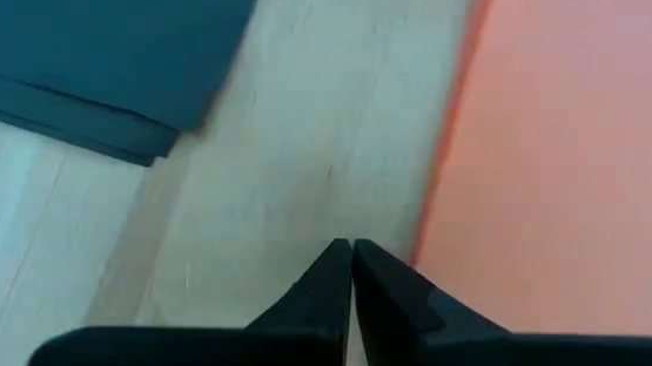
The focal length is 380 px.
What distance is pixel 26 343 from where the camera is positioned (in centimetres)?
10.4

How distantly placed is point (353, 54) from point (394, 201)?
1.78 inches

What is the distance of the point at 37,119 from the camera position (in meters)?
0.11

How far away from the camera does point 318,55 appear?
0.11 m

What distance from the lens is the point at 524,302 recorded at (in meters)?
0.12

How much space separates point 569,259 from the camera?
11.7 cm

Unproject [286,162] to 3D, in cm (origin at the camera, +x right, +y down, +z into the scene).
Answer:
(-1.2, -0.6, 11.1)

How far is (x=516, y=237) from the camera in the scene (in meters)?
0.12

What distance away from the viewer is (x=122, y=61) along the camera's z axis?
108mm

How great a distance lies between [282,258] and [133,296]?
0.144ft

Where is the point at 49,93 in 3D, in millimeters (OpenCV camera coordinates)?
(-80, -26, 108)

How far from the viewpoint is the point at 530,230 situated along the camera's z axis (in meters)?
0.12

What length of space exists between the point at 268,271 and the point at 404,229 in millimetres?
41

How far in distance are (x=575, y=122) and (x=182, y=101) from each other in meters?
0.12

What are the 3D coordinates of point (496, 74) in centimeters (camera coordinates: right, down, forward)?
(5.2, -3.3, 11.7)

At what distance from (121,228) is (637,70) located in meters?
0.16

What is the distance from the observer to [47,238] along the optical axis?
0.11 m

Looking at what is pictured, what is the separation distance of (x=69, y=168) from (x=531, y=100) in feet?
0.46
